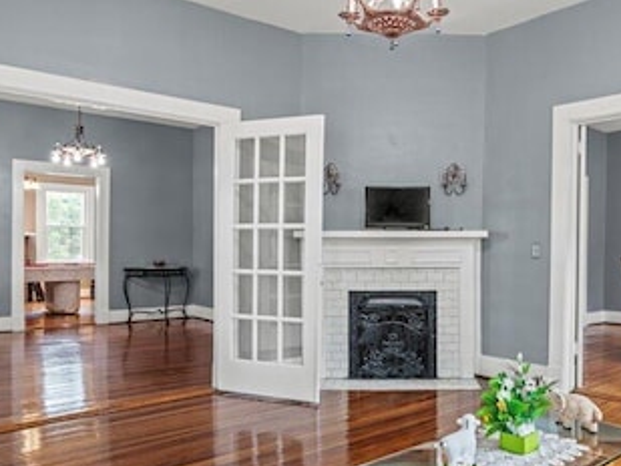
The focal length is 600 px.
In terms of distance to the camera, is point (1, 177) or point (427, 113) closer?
point (427, 113)

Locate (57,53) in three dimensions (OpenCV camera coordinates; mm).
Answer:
(-1603, -1164, 4145)

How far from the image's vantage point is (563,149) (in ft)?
14.5

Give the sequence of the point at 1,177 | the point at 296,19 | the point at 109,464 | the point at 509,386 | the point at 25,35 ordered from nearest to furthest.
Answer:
the point at 509,386 < the point at 109,464 < the point at 25,35 < the point at 296,19 < the point at 1,177

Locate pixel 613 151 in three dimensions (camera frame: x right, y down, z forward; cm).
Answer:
(448, -120, 836)

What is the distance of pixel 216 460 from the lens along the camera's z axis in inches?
130

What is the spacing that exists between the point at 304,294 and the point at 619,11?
10.0 ft

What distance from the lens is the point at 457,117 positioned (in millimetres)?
5127

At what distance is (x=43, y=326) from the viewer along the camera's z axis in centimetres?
831

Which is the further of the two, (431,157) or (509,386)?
(431,157)

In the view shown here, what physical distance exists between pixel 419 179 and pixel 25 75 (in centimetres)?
298

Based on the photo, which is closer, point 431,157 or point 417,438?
point 417,438

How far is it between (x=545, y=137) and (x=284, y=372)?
2709 mm

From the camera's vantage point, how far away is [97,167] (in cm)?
838

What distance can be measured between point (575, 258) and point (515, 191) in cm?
74

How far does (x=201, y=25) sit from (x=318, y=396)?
116 inches

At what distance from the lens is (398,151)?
517 cm

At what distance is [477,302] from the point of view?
4.93 meters

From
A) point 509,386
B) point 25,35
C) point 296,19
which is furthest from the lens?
point 296,19

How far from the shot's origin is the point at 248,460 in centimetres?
327

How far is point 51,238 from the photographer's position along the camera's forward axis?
11408mm

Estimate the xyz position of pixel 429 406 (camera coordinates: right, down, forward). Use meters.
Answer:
(0.86, 1.23, 4.19)

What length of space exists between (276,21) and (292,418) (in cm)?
314
